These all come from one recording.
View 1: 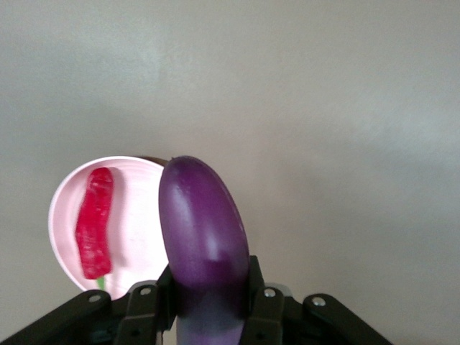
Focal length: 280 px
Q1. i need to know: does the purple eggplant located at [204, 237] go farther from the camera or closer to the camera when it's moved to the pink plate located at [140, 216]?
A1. farther

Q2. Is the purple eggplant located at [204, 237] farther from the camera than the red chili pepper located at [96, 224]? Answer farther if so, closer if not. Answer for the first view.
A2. closer

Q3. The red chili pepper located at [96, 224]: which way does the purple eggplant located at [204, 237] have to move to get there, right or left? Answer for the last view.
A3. left

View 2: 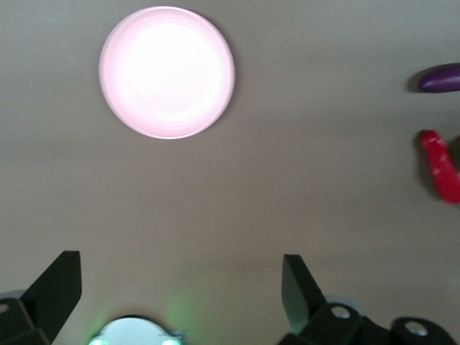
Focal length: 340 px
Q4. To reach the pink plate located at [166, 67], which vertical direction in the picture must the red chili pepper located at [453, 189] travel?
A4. up

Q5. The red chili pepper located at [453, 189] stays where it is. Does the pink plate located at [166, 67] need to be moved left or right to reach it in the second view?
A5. right

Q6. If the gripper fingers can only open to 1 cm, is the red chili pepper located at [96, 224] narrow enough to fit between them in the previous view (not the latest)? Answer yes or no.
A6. no

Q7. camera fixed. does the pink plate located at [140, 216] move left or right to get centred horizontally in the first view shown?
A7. right

